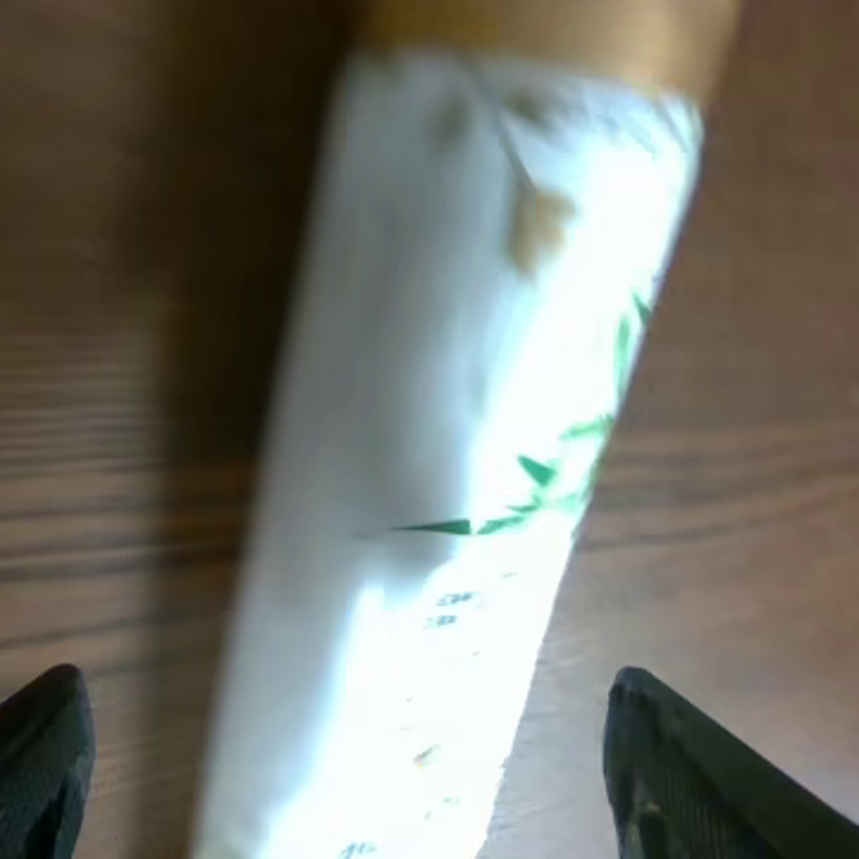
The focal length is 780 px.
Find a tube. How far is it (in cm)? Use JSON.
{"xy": [514, 139], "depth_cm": 10.6}
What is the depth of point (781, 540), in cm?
21.7
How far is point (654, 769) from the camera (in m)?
0.079
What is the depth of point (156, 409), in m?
0.129
